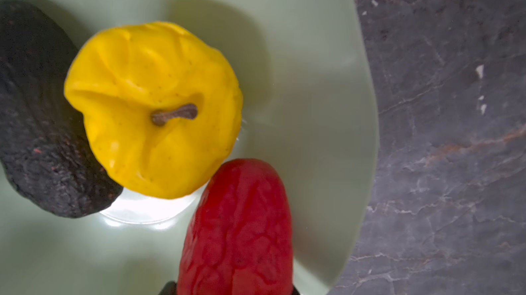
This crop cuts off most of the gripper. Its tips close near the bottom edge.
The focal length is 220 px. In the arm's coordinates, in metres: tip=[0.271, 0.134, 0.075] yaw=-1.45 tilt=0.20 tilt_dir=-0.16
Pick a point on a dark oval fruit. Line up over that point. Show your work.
Dark oval fruit: pixel (15, 50)
Spot straight below the gripper: (227, 212)
Error right in the image ≈ -0.082 m
Error up in the image ≈ 0.091 m
Image right, in the arm's axes = (cos(yaw), sin(yaw)) = (cos(-1.45), sin(-1.45)) = (0.121, -0.993)
Image up, in the arm's axes = (-sin(yaw), cos(yaw)) = (0.993, 0.121)
Move = error right × image right + error up × image up = -0.082 × (0.121, -0.993) + 0.091 × (0.993, 0.121) = (0.080, 0.092) m
Target = tip + move = (0.271, 0.134) + (0.080, 0.092) = (0.351, 0.226) m
Length of the move = √(0.080² + 0.092²) = 0.122 m
Already lined up (within 0.02 m)? 0.122 ≥ 0.02, so no
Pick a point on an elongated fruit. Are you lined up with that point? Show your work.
Elongated fruit: pixel (236, 263)
Spot straight below the gripper: (227, 212)
Error right in the image ≈ 0.000 m
Error up in the image ≈ 0.025 m (as if seen from straight overhead; perspective puts the point's pixel below the landing spot)
Image right, in the arm's axes = (cos(yaw), sin(yaw)) = (cos(-1.45), sin(-1.45)) = (0.121, -0.993)
Image up, in the arm's axes = (-sin(yaw), cos(yaw)) = (0.993, 0.121)
Move = error right × image right + error up × image up = 0.000 × (0.121, -0.993) + 0.025 × (0.993, 0.121) = (0.025, 0.003) m
Target = tip + move = (0.271, 0.134) + (0.025, 0.003) = (0.296, 0.137) m
Length of the move = √(0.025² + 0.003²) = 0.025 m
Lined up (within 0.02 m)? 0.025 ≥ 0.02, so no
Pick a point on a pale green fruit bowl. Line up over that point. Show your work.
Pale green fruit bowl: pixel (41, 285)
Spot straight below the gripper: (227, 212)
Error right in the image ≈ -0.108 m
Error up in the image ≈ -0.024 m
Image right, in the arm's axes = (cos(yaw), sin(yaw)) = (cos(-1.45), sin(-1.45)) = (0.121, -0.993)
Image up, in the arm's axes = (-sin(yaw), cos(yaw)) = (0.993, 0.121)
Move = error right × image right + error up × image up = -0.108 × (0.121, -0.993) + (-0.024) × (0.993, 0.121) = (-0.037, 0.104) m
Target = tip + move = (0.271, 0.134) + (-0.037, 0.104) = (0.234, 0.238) m
Length of the move = √((-0.037)² + 0.104²) = 0.110 m
Already lined up (within 0.02 m)? 0.110 ≥ 0.02, so no
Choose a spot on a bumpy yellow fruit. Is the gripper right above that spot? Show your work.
Bumpy yellow fruit: pixel (152, 88)
Spot straight below the gripper: (227, 212)
Error right in the image ≈ -0.026 m
Error up in the image ≈ 0.076 m
Image right, in the arm's axes = (cos(yaw), sin(yaw)) = (cos(-1.45), sin(-1.45)) = (0.121, -0.993)
Image up, in the arm's axes = (-sin(yaw), cos(yaw)) = (0.993, 0.121)
Move = error right × image right + error up × image up = -0.026 × (0.121, -0.993) + 0.076 × (0.993, 0.121) = (0.072, 0.035) m
Target = tip + move = (0.271, 0.134) + (0.072, 0.035) = (0.343, 0.169) m
Length of the move = √(0.072² + 0.035²) = 0.080 m
Lined up (within 0.02 m)? 0.080 ≥ 0.02, so no
